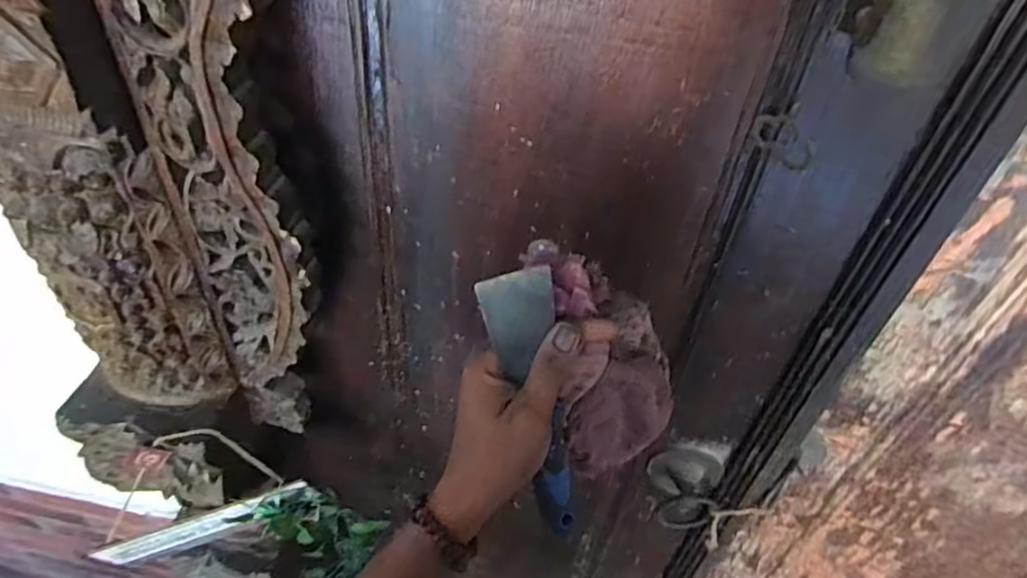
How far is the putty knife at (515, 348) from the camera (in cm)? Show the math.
Opposite edges: (503, 273), (569, 531)
Actual size across the view ≈ 17.7 cm
Size in the image = √((569 - 503)² + (531 - 273)²) = 266 px
Focal length ≈ 610 px
Distance from the camera = focal length · actual size / size in the image = 610 · 17.7 / 266 = 40.6 cm
